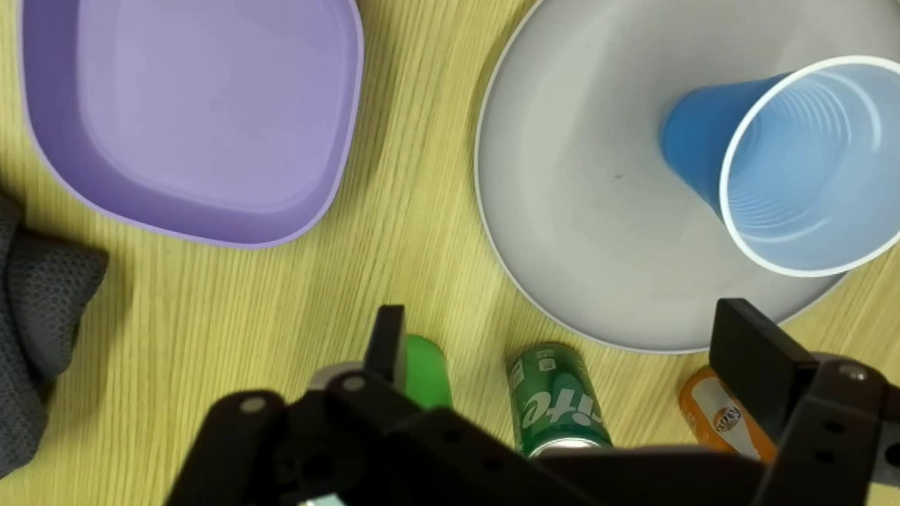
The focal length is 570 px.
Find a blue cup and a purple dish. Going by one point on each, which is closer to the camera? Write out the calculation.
Blue cup: at (806, 148), depth ≈ 30.9 cm
Purple dish: at (193, 80), depth ≈ 34.0 cm
Compare the depths: 30.9 < 34.0
Closer to the camera: blue cup
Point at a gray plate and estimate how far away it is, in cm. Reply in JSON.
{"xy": [622, 260], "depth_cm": 37.9}
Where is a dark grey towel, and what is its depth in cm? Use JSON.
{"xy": [26, 277], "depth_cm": 34.5}
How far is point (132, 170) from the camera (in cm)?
35.8
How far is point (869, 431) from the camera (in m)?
0.093
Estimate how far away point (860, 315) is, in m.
0.388
